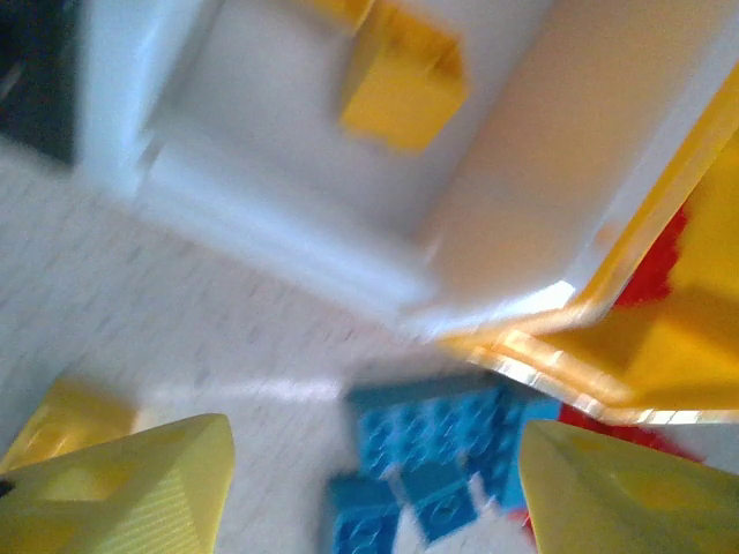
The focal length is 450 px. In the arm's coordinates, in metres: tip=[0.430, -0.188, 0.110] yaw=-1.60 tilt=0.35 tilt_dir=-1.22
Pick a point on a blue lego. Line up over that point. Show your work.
Blue lego: pixel (434, 487)
Where the gripper would land: (300, 286)
Offset right in the picture ≈ 0.055 m
Offset up in the picture ≈ -0.103 m
Picture right, in the arm's axes = (cos(yaw), sin(yaw)) = (cos(-1.60), sin(-1.60)) = (-0.029, -1.000)
Picture up, in the arm's axes = (-sin(yaw), cos(yaw)) = (1.000, -0.029)
Move = offset right × picture right + offset up × picture up = 0.055 × (-0.029, -1.000) + (-0.103) × (1.000, -0.029) = (-0.105, -0.052) m
Goal = tip + move = (0.430, -0.188) + (-0.105, -0.052) = (0.325, -0.240) m
Distance to move = √((-0.105)² + (-0.052)²) = 0.117 m
Lined up before the move (within 0.02 m)? 0.117 ≥ 0.02, so no
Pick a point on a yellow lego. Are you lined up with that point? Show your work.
Yellow lego: pixel (407, 87)
Where the gripper would land: (300, 286)
Offset right in the picture ≈ 0.031 m
Offset up in the picture ≈ 0.071 m
Picture right, in the arm's axes = (cos(yaw), sin(yaw)) = (cos(-1.60), sin(-1.60)) = (-0.029, -1.000)
Picture up, in the arm's axes = (-sin(yaw), cos(yaw)) = (1.000, -0.029)
Move = offset right × picture right + offset up × picture up = 0.031 × (-0.029, -1.000) + 0.071 × (1.000, -0.029) = (0.070, -0.033) m
Goal = tip + move = (0.430, -0.188) + (0.070, -0.033) = (0.500, -0.221) m
Distance to move = √(0.070² + (-0.033)²) = 0.077 m
Lined up (within 0.02 m)? 0.077 ≥ 0.02, so no
